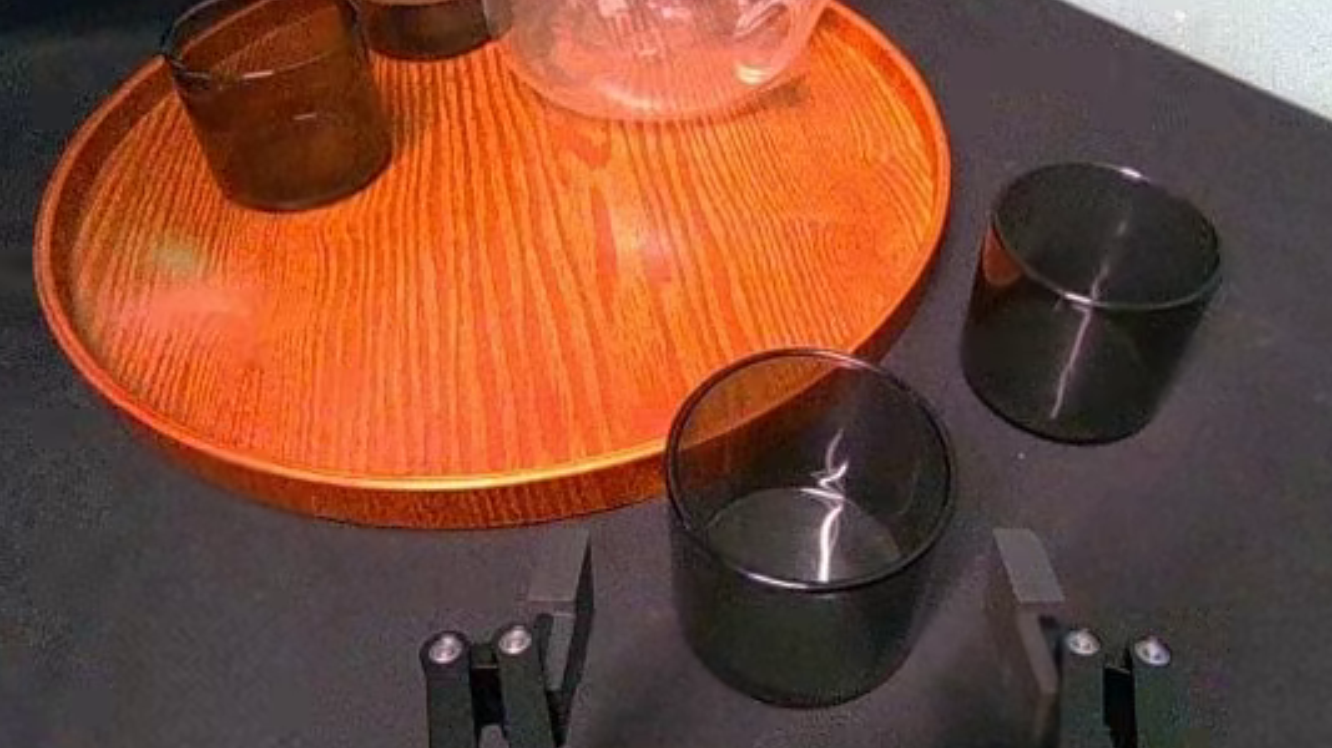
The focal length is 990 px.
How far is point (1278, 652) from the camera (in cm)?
25.0
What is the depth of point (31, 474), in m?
0.280
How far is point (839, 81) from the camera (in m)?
0.439
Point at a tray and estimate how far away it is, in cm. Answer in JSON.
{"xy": [465, 347], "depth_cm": 31.8}
